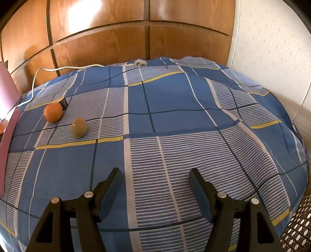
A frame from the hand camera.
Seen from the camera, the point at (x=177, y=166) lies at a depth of 125 mm.
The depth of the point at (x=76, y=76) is 322 mm.
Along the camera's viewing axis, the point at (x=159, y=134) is 160 mm out.
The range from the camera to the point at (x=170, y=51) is 436 mm.
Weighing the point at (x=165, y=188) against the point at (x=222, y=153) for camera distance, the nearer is the point at (x=165, y=188).
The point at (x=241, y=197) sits 90 mm from the camera.
